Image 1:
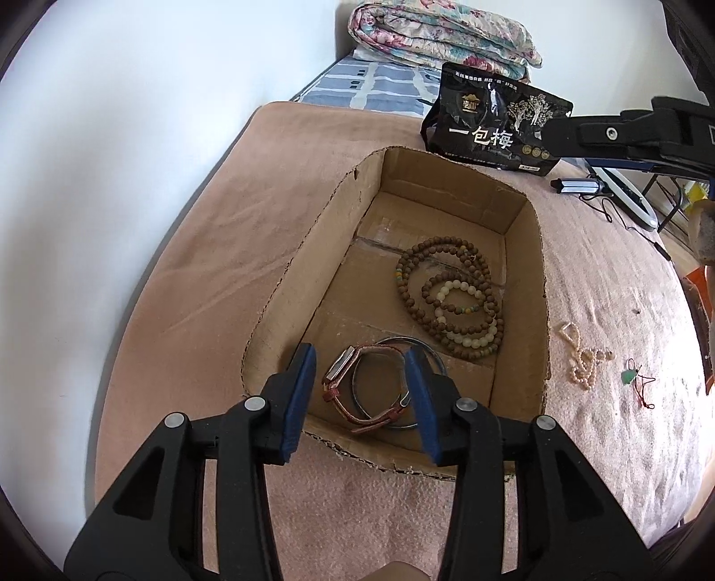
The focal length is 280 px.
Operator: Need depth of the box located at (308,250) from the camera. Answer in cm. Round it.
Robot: 18 cm
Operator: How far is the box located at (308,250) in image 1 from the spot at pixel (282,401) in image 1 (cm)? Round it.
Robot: 12 cm
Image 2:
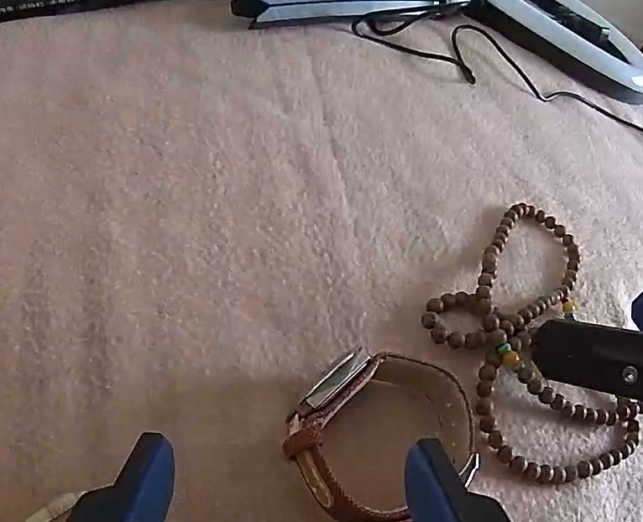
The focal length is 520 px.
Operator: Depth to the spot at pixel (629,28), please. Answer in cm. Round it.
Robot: 169 cm
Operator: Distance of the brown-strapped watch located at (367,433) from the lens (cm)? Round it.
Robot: 16 cm
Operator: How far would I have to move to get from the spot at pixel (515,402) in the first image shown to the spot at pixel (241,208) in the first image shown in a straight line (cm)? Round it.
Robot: 31 cm
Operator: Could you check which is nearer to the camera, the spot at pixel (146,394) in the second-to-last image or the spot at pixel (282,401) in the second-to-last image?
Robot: The spot at pixel (282,401) in the second-to-last image
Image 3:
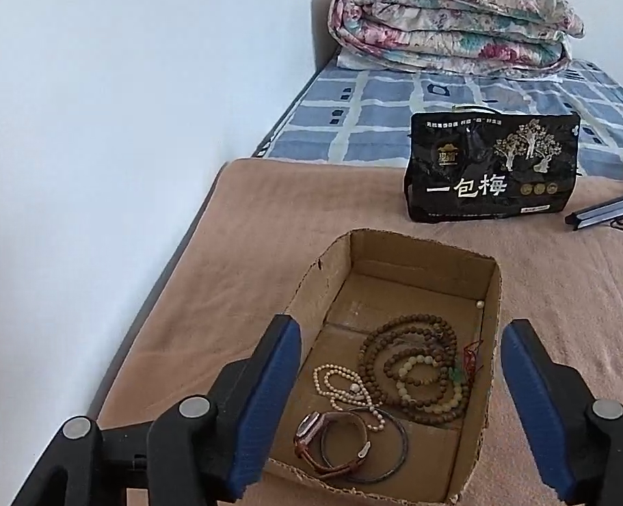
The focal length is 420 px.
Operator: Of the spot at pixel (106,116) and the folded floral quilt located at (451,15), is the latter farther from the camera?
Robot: Yes
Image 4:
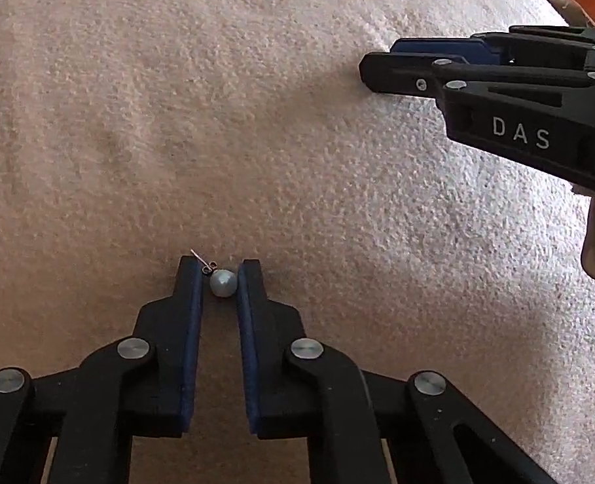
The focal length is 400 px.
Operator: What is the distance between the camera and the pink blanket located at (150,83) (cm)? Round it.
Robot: 14 cm
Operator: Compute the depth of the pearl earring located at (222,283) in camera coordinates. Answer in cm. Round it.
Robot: 12 cm
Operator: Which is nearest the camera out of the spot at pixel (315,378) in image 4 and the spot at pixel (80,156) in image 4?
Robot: The spot at pixel (315,378) in image 4
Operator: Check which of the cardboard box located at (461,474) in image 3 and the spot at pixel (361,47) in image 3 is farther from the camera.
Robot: The spot at pixel (361,47) in image 3
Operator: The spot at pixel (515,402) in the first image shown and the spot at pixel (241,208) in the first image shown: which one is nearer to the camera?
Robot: The spot at pixel (515,402) in the first image shown
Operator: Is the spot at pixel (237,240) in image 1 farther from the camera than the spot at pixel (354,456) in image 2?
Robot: Yes
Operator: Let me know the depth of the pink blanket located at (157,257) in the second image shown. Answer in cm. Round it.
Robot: 18 cm
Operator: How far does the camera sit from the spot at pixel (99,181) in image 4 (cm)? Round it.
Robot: 12 cm
